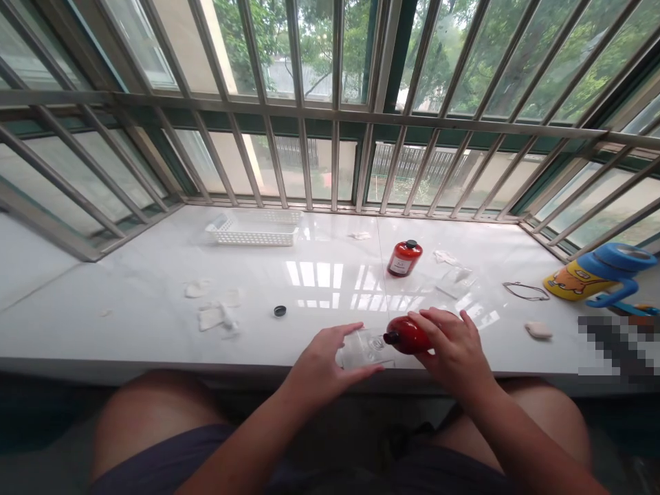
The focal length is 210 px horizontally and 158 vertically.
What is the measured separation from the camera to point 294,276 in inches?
52.11

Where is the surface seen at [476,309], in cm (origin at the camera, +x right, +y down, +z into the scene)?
(83.9, 47.0, 113.4)

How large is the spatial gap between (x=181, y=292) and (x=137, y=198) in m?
1.61

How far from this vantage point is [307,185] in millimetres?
779

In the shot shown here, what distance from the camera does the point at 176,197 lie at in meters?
0.90

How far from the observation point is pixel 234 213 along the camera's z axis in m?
0.79

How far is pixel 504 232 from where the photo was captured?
0.79 meters

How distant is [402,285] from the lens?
568 mm

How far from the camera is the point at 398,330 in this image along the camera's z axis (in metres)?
0.33

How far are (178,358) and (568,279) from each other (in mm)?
920

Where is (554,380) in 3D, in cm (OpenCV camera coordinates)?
(56.7, 44.7, 47.9)

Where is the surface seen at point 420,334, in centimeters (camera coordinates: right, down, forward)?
(14.1, 17.8, 31.6)

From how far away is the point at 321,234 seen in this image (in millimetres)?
970

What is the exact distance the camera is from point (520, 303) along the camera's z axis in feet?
3.06
